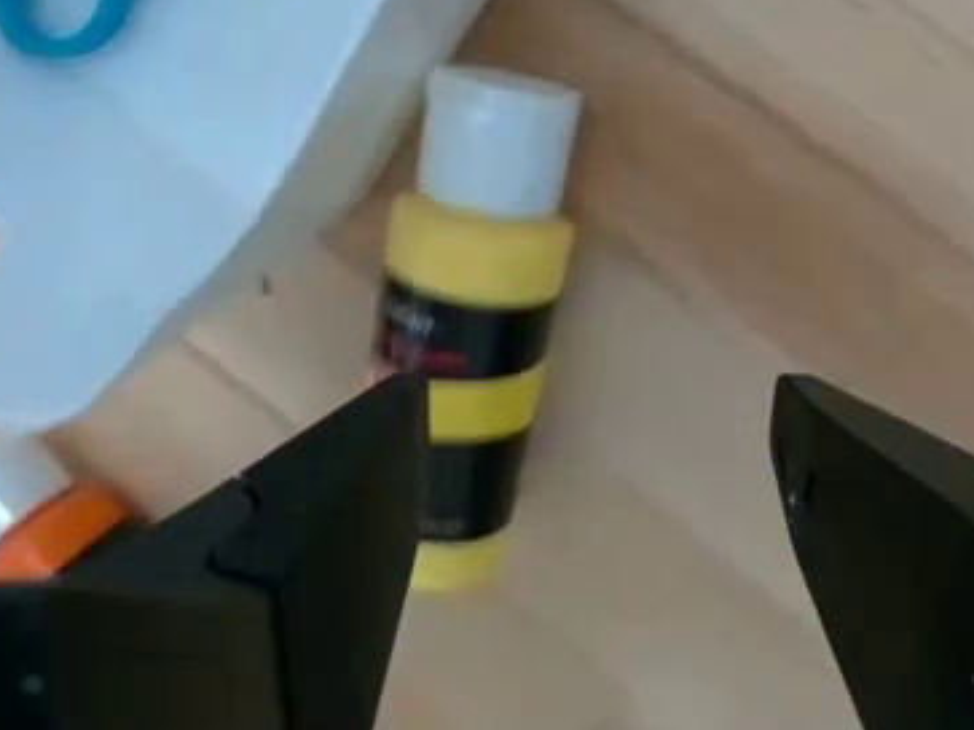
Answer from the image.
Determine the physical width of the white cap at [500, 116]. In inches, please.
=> 1.0 inches
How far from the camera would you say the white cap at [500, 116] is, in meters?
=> 0.142 meters
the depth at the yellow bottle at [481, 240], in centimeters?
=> 14.7 centimeters
